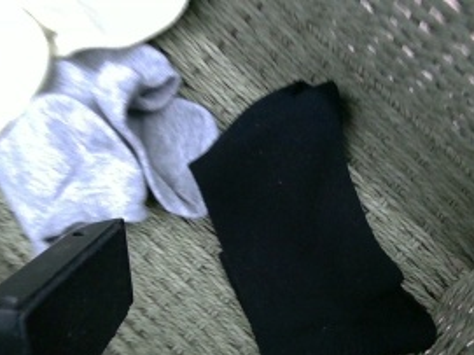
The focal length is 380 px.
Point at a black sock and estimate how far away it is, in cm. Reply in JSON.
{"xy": [306, 236], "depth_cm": 19.1}
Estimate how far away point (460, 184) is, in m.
0.209
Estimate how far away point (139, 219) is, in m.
0.191
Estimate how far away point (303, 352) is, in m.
0.179
